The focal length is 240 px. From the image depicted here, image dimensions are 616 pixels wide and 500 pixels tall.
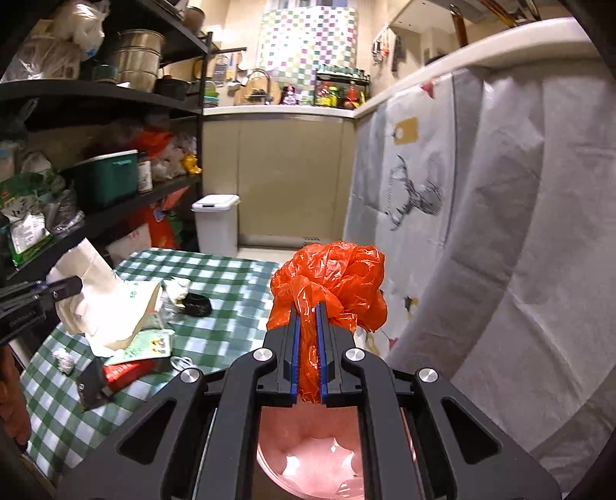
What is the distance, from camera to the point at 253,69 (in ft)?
3.970

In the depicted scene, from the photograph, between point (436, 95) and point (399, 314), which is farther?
point (399, 314)

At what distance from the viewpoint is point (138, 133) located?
655mm

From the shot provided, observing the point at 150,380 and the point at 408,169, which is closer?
the point at 150,380

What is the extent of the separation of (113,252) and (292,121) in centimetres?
100.9

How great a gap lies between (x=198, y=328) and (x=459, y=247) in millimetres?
437

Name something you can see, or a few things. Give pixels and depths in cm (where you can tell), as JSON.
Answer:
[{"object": "crumpled orange plastic bag", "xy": [330, 277], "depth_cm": 14.4}, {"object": "pink bin", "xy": [312, 462]}]

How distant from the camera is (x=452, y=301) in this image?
0.281 meters

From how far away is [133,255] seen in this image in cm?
57.5

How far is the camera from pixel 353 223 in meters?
1.002

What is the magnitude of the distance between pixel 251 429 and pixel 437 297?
1.061ft

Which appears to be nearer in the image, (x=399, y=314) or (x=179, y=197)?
(x=399, y=314)

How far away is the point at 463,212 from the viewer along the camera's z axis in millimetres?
261

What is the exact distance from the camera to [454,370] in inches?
10.99

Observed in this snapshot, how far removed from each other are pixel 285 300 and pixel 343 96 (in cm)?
171.1

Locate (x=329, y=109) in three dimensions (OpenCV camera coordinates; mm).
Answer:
(112, -735, 1054)

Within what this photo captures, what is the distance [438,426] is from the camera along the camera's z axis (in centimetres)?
4.3

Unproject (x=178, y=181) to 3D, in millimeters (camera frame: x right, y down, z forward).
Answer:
(-583, -319, 920)
